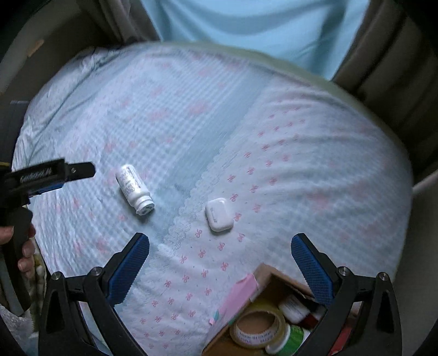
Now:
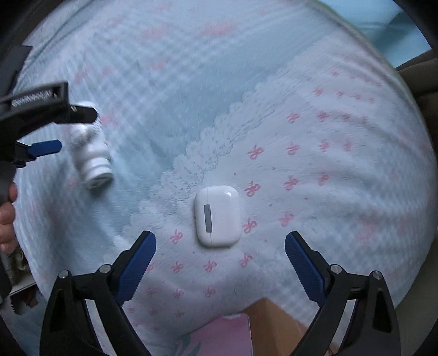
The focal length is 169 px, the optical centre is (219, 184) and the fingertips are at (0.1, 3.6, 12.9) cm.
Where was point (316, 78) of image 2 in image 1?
[259, 125]
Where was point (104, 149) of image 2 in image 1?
[147, 191]
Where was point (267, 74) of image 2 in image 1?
[229, 134]
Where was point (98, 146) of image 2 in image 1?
[143, 189]
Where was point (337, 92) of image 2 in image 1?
[274, 128]
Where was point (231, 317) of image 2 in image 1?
[243, 280]
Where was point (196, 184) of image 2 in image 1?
[204, 201]
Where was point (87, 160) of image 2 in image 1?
[137, 198]
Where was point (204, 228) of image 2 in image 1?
[213, 221]
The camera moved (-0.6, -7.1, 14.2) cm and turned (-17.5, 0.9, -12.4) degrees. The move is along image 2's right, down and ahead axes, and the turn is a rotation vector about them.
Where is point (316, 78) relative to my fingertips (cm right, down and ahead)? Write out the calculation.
Match in image 1: (259, 125)
Lens distortion: too large to triangulate
Depth by eye ≈ 15.8 cm
Right of the camera ≈ 12.5 cm
Down from the camera ≈ -13.7 cm
From the fingertips = (right, down, depth) - fingertips = (12.5, -13.7, 15.8) - (0.1, 3.6, 12.9) = (12.4, -17.3, 2.9) cm
Between the fingers? no
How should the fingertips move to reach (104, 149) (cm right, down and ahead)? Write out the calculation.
Match in image 1: (147, 191)
Lens distortion: too large to triangulate
Depth by eye ≈ 16.3 cm
Right of the camera ≈ -13.6 cm
Down from the camera ≈ -4.1 cm
From the fingertips = (right, down, depth) - fingertips = (-13.6, -4.1, 16.3) - (0.1, 3.6, 12.9) = (-13.7, -7.7, 3.4) cm
Between the fingers? no
